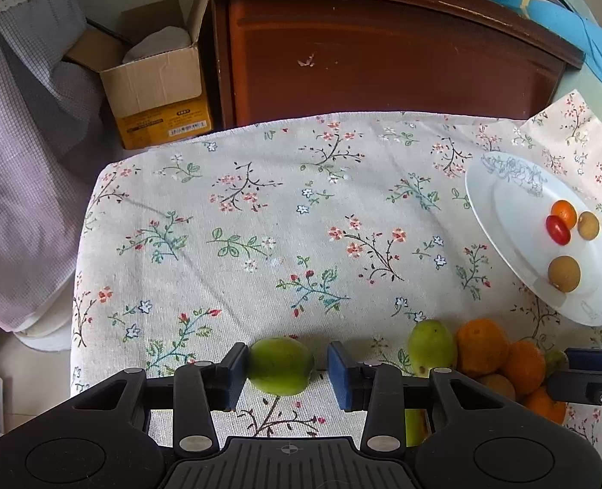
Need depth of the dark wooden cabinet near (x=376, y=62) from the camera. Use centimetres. 26.1 centimetres
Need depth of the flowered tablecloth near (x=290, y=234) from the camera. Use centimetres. 21.7 centimetres
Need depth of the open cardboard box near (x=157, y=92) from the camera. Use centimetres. 33.4 centimetres
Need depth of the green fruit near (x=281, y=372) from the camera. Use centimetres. 13.4 centimetres
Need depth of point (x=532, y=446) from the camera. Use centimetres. 4.4 centimetres
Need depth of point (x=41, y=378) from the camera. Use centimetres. 40.5 centimetres
